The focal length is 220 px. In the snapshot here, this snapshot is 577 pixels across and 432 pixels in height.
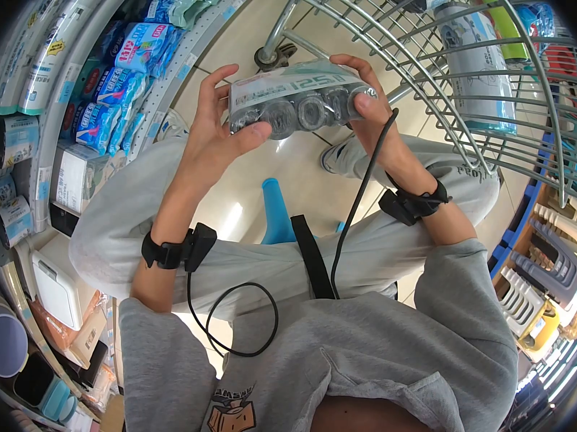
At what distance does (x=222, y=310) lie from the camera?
0.364 m

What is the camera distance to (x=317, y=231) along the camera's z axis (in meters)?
0.826

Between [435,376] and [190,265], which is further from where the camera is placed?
[190,265]

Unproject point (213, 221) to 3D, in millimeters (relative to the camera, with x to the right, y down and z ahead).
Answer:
(-269, 20, 763)

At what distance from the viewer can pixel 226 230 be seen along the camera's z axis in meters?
0.776

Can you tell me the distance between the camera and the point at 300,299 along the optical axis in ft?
1.237

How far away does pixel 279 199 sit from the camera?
2.136ft

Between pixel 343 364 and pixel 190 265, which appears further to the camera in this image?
pixel 190 265

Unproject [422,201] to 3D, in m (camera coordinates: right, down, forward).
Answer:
(0.186, -0.020, 0.270)

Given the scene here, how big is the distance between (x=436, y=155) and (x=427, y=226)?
16.3cm

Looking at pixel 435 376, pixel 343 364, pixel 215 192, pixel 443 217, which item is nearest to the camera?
pixel 435 376

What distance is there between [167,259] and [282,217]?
38.0 centimetres

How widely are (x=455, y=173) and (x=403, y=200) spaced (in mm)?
133

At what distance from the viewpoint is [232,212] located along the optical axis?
0.757 meters

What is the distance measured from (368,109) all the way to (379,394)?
24.8 cm

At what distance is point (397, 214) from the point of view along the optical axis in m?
0.323

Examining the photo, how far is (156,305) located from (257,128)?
25.4 centimetres

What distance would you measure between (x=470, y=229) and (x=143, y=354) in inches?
18.99

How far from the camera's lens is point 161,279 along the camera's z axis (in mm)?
238

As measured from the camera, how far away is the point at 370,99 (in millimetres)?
168

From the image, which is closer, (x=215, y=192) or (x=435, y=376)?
(x=435, y=376)

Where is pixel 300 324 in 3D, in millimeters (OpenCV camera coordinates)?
(15, 143, 269)

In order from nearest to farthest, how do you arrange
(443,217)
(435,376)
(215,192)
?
(435,376) < (443,217) < (215,192)
